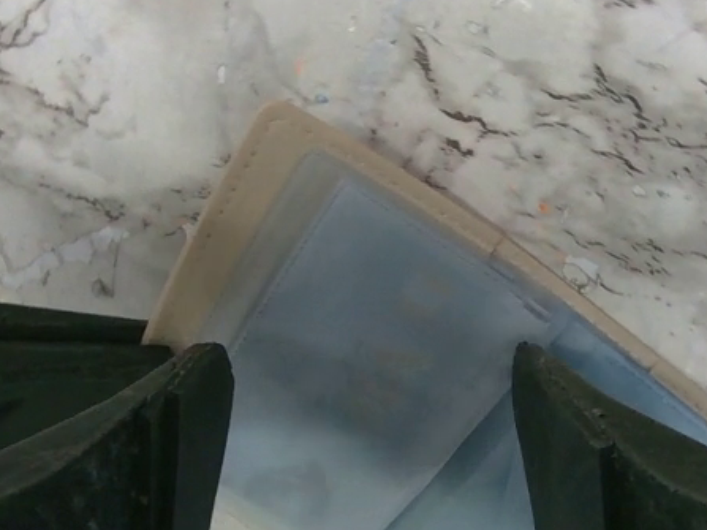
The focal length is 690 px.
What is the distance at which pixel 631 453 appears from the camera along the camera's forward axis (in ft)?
0.27

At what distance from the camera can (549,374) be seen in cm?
11.7

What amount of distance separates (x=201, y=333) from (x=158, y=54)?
0.242ft

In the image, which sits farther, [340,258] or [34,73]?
[34,73]

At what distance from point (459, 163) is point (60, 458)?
102 millimetres

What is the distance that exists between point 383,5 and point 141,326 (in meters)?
0.09

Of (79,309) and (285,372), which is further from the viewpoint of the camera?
(79,309)

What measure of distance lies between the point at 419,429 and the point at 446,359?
2.0 cm

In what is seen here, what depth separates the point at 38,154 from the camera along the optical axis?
8.00 inches

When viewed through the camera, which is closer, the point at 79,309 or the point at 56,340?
the point at 56,340

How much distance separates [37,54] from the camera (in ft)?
0.64

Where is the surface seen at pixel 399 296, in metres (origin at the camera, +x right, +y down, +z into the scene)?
(0.011, 0.007, 0.155)

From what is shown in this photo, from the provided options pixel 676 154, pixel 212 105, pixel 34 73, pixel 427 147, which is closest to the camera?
pixel 676 154

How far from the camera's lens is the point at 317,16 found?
16.0cm

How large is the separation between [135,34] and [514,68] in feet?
0.33

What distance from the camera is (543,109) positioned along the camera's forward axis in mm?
144

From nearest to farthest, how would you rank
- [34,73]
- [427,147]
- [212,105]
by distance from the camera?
[427,147] → [212,105] → [34,73]

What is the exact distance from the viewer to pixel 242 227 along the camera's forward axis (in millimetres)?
152

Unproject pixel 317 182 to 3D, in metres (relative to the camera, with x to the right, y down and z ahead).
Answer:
(-0.008, -0.018, 0.148)

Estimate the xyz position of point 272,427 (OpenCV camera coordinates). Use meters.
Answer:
(-0.020, 0.041, 0.172)

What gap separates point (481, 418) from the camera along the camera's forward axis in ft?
0.52

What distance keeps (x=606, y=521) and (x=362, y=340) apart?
0.09m

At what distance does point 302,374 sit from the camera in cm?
16.6
